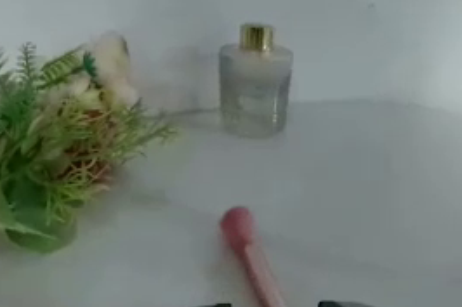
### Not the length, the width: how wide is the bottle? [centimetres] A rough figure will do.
6 centimetres.

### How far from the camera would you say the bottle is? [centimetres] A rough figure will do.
21 centimetres.

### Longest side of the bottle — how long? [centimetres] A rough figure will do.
10 centimetres.

